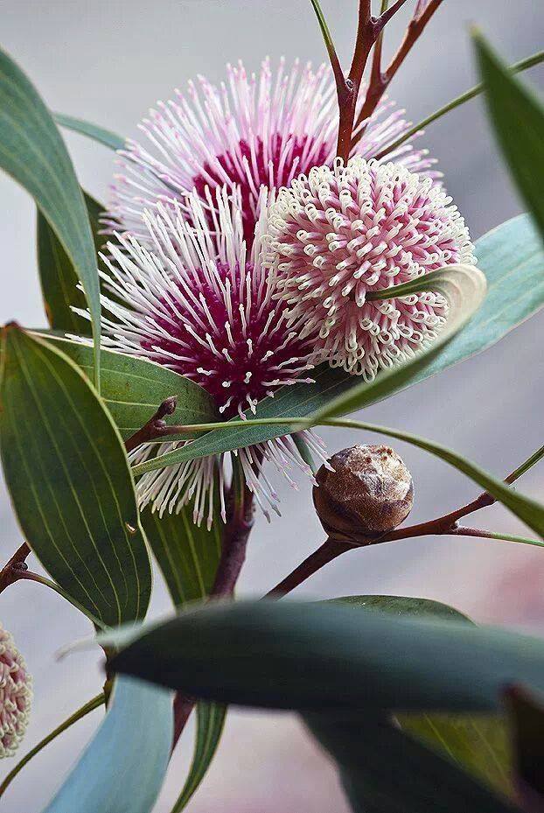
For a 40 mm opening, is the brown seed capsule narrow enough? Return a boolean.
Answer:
True
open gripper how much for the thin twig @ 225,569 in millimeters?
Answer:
Probably around 5 mm.
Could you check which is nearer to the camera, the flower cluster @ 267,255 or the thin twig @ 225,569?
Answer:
I'd say the flower cluster.
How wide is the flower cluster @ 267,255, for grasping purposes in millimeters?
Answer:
Around 68 mm across.
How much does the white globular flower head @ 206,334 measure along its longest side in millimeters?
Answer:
Somewhere around 61 mm.
